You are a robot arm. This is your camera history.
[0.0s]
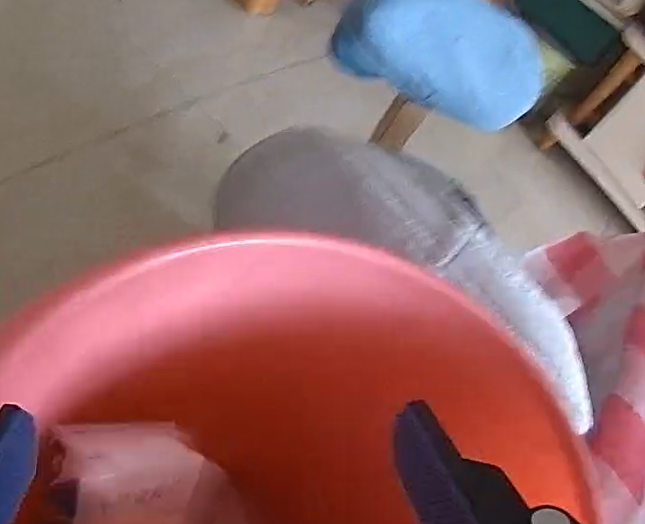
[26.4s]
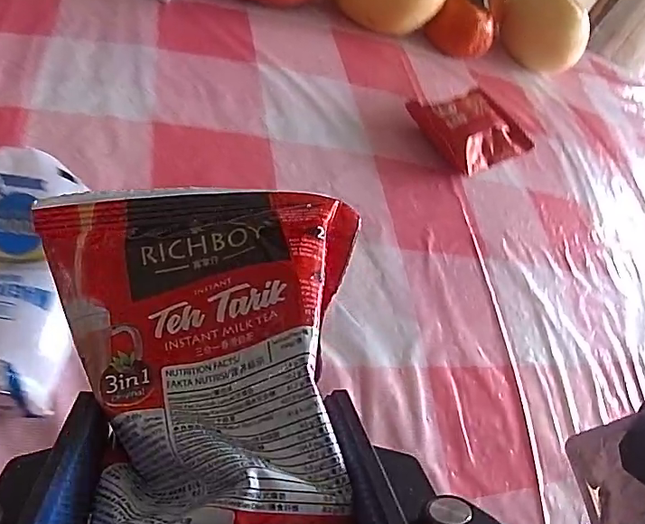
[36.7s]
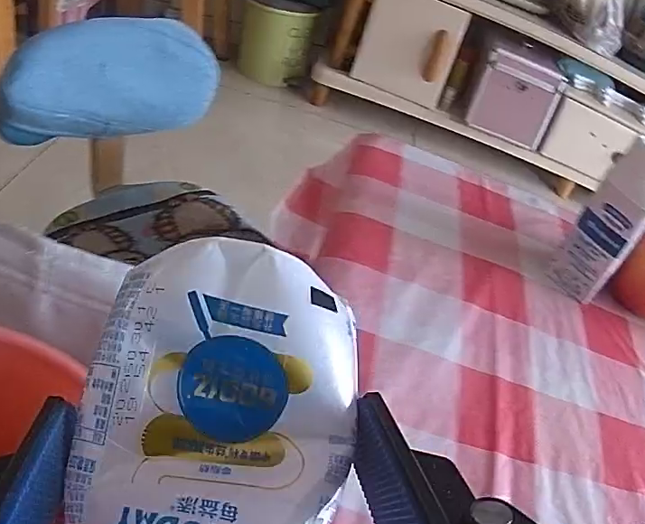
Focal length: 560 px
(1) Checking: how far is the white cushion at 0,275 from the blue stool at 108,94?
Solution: 0.317 metres
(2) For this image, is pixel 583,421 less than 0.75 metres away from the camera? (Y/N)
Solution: Y
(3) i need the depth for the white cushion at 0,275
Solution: 0.272 metres
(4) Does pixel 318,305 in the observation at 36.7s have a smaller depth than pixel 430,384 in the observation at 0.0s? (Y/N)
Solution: Y
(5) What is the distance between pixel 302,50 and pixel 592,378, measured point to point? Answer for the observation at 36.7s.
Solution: 1.322 metres
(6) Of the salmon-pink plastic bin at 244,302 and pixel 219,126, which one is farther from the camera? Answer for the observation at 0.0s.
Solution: pixel 219,126
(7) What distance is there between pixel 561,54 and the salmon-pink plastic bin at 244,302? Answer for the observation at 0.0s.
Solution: 1.430 metres
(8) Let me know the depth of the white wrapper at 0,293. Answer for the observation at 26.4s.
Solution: 0.143 metres
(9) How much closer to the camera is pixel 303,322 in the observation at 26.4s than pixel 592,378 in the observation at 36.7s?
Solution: 0.249 metres
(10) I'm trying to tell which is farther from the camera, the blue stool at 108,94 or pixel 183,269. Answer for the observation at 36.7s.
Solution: the blue stool at 108,94
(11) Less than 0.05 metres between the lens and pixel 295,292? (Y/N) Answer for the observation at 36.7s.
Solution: N
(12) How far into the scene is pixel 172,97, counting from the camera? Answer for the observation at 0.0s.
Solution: 0.931 metres
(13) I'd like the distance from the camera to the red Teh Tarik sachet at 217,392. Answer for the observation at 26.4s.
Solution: 0.102 metres
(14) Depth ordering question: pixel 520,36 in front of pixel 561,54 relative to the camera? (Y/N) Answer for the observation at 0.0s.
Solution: Y
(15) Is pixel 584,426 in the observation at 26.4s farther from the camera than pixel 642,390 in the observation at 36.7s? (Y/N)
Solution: N
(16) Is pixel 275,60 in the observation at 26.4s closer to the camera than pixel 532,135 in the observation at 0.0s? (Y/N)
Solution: Y
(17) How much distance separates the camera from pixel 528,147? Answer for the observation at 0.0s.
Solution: 1.416 metres
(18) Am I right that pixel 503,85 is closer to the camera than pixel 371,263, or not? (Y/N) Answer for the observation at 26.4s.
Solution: N
